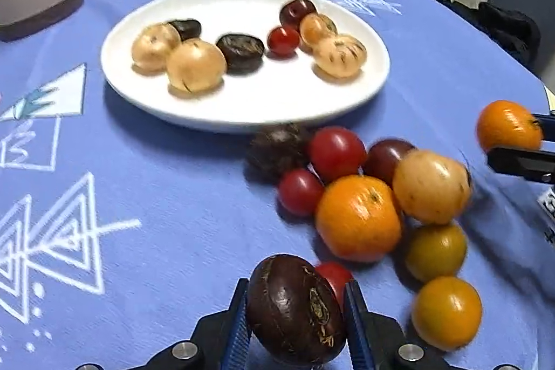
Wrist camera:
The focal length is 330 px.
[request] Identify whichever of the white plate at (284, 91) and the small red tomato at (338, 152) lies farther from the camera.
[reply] The white plate.
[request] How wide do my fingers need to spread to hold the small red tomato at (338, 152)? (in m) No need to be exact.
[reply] 0.03 m.
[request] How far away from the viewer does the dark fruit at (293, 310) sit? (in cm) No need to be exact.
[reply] 10 cm.
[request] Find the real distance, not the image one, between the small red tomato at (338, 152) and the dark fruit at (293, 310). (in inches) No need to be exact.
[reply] 4 in.
